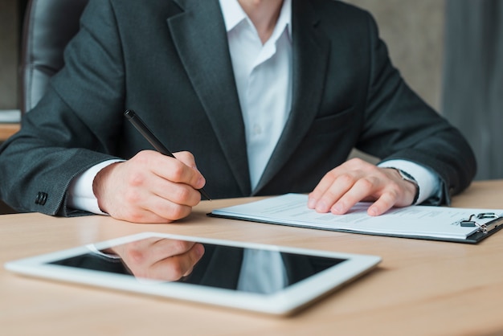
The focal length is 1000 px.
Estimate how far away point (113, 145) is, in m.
1.219
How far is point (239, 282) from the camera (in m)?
0.646
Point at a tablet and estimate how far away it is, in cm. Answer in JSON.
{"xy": [204, 271], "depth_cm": 66.9}
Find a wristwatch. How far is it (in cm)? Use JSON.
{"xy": [411, 181], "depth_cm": 104.9}
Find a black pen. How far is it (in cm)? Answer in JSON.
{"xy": [153, 139], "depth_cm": 88.0}
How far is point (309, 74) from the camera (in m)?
1.294
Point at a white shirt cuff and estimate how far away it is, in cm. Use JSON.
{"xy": [419, 177], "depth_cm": 107.9}
